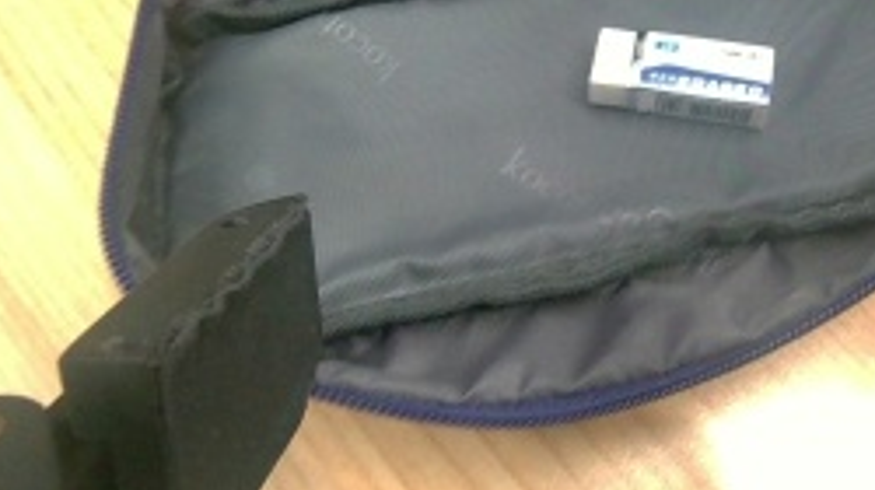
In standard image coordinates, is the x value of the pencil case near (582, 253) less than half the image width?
No
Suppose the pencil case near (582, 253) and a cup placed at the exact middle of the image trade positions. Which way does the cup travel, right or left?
Right
